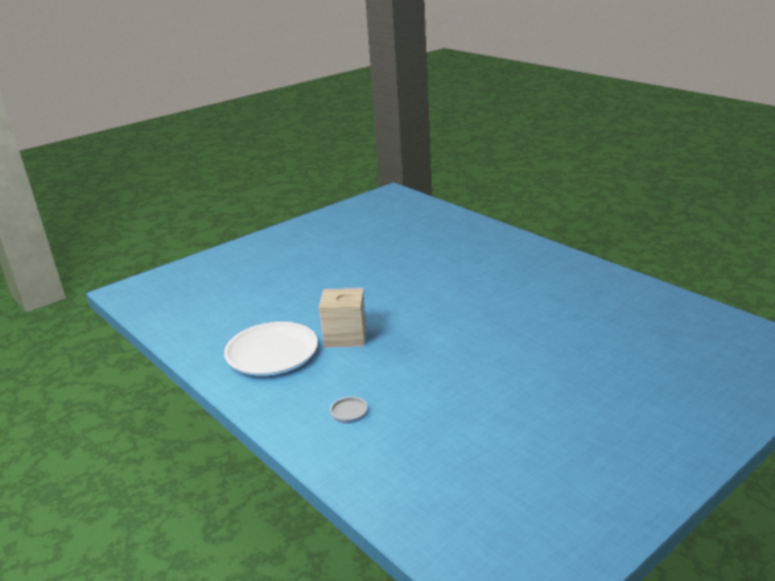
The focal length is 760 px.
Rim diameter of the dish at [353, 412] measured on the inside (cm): 4.8 cm
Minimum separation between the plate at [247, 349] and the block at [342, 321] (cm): 1.0 cm
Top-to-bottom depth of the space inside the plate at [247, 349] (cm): 1.4 cm
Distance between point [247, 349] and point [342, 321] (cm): 16.3 cm
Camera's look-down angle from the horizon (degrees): 29°
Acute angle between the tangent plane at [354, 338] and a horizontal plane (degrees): 90°
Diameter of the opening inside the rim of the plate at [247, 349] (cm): 13.7 cm
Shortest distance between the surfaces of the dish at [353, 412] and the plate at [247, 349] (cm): 10.5 cm
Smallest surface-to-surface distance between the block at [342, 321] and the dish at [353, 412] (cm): 14.4 cm
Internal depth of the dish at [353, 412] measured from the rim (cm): 0.6 cm
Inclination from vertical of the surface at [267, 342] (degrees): 89°
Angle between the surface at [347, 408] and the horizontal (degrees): 1°
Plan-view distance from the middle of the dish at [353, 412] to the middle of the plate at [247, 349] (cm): 20.3 cm
